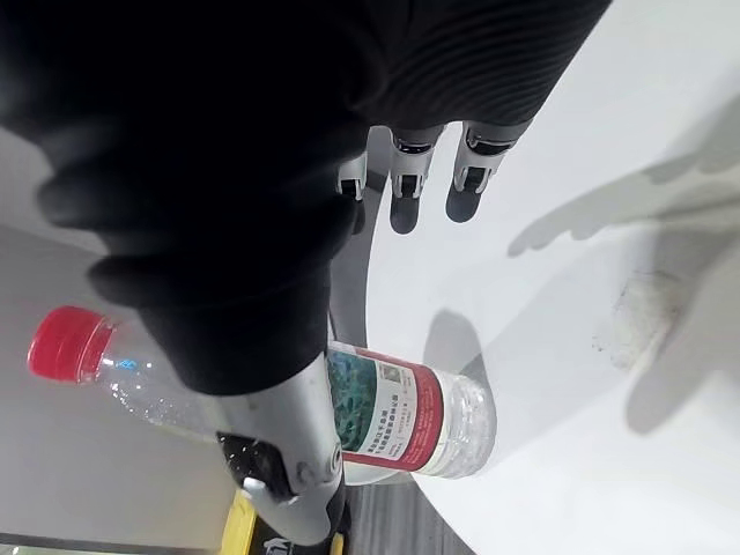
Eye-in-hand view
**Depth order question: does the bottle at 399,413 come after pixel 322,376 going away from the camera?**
yes

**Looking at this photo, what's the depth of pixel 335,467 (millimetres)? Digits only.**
80

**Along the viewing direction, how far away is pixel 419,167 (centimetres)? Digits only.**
14.5

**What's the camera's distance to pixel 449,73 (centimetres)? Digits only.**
6.7

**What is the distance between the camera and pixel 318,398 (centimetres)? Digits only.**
7.0

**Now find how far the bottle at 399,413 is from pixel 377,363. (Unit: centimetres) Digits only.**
2.7

